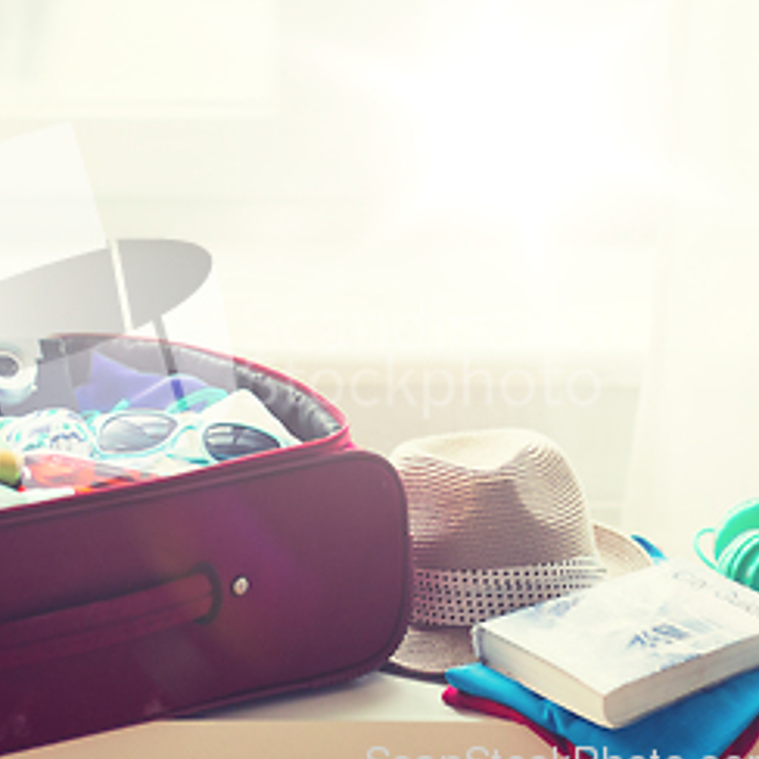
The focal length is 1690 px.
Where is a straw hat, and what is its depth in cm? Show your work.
Pixel: (493, 539)
Opposite edges: (390, 670), (561, 455)
Size in the image = sqrt((561 - 390)**2 + (670 - 455)**2) = 275 px
Physical size ~ 19.5 cm
Depth = focal length * physical size / size in the image = 1690 * 19.5 / 275 = 119.8 cm
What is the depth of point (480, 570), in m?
1.195
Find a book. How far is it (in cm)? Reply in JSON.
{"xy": [639, 642], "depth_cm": 108.6}
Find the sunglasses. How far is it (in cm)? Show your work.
Pixel: (169, 427)
Opposite edges: (97, 430), (278, 440)
Size in the image = sqrt((278 - 97)**2 + (440 - 430)**2) = 181 px
Physical size ~ 12.8 cm
Depth = focal length * physical size / size in the image = 1690 * 12.8 / 181 = 119.5 cm
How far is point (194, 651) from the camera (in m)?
1.063
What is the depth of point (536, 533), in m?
1.201
